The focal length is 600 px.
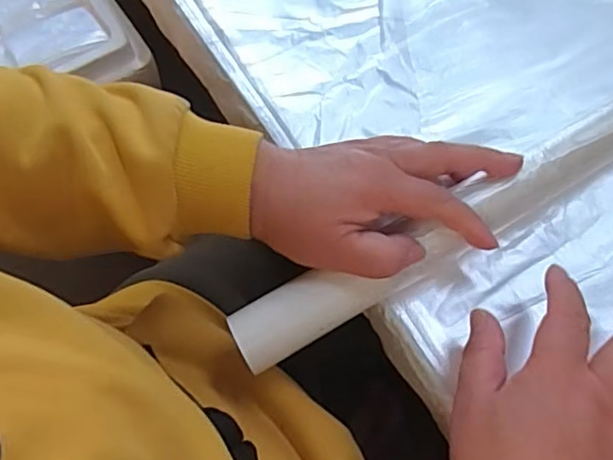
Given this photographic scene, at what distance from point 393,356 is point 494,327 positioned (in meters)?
0.106

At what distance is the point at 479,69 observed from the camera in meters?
0.447

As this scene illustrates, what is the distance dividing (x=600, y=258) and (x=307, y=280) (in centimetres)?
19.6

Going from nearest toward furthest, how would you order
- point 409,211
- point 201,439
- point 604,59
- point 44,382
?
point 44,382 < point 201,439 < point 409,211 < point 604,59

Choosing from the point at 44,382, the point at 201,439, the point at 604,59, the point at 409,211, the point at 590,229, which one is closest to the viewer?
the point at 44,382

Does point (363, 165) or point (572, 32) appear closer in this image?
point (363, 165)

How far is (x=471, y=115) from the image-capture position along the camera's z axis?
1.424 ft

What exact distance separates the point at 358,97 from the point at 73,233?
22.1 cm

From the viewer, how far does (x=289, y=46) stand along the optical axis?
18.52 inches

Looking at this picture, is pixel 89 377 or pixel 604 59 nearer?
pixel 89 377

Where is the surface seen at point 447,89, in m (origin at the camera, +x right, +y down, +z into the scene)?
(0.108, -0.107, 0.445)

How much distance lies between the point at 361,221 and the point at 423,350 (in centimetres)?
9.8

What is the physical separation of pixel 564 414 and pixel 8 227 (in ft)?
1.046

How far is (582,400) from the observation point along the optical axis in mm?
288

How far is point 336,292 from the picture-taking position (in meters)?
0.363

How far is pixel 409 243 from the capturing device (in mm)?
352

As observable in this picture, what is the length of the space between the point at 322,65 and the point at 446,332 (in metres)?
0.221

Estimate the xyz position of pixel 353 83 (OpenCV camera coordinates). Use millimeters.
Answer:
(36, -113, 451)

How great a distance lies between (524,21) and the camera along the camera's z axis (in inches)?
18.00

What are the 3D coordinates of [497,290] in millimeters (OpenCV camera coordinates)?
(125, 39, 390)

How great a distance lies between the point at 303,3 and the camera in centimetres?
48.2

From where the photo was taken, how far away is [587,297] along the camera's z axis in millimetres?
382
